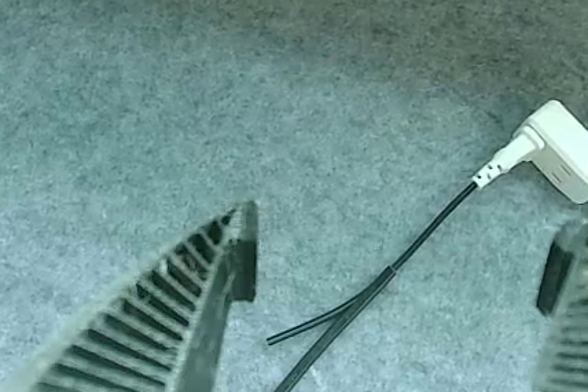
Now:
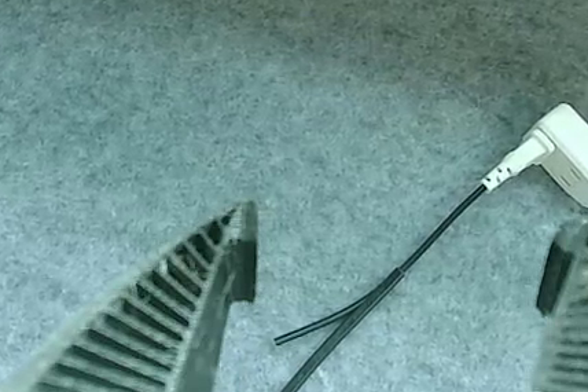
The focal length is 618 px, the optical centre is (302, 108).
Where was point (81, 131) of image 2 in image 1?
[71, 134]
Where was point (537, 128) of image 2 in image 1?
[527, 125]
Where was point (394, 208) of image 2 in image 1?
[386, 206]
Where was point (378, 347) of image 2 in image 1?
[371, 345]
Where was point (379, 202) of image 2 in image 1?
[371, 201]
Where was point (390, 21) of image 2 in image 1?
[379, 20]
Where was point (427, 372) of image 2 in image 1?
[420, 370]
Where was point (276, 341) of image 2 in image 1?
[269, 341]
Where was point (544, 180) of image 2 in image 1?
[536, 177]
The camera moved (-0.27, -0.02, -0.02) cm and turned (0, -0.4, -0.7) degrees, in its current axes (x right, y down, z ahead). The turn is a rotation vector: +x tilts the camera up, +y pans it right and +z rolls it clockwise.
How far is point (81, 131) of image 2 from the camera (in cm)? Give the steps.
In image 1: (71, 134)
Lens distortion: small
Without the rotation = (71, 134) rotated by (0, 0.4, 0.7) degrees = (76, 131)
Disparity in x = 76 - 81 = -5 px, too small to triangulate
Depth ≈ 34.1 cm
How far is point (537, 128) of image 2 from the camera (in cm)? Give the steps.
In image 1: (527, 125)
Lens distortion: small
Without the rotation = (527, 125) rotated by (0, 0.4, 0.7) degrees = (532, 128)
Disparity in x = 532 - 537 = -5 px, too small to triangulate
Depth ≈ 31.5 cm
